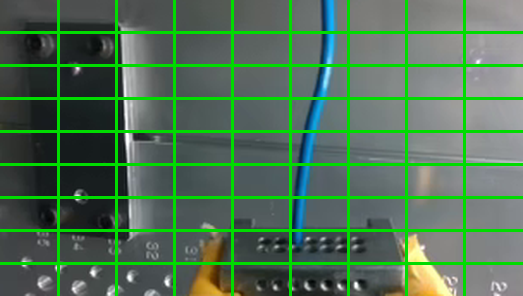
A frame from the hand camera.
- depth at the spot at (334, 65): 21.6 cm
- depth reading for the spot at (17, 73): 25.9 cm
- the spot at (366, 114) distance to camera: 21.5 cm
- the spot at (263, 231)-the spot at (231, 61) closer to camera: the spot at (263, 231)
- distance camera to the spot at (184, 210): 24.6 cm
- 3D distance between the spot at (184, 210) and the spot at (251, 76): 7.1 cm
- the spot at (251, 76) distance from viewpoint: 22.7 cm
